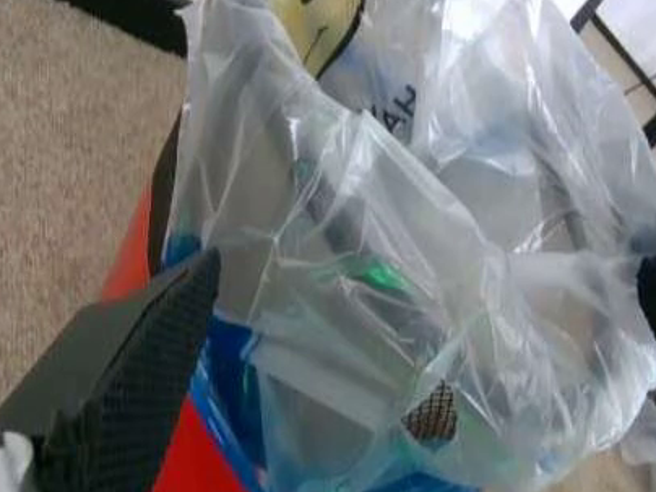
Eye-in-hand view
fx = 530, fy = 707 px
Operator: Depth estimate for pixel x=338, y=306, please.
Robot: Pixel x=338, y=306 sits about 15.9 cm away.
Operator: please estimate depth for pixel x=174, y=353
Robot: 10.5 cm or so.
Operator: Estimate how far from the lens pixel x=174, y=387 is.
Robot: 10.5 cm or so.
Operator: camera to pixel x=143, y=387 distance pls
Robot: About 9.3 cm.
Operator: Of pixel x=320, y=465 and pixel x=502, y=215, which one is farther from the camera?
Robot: Pixel x=502, y=215 is farther.
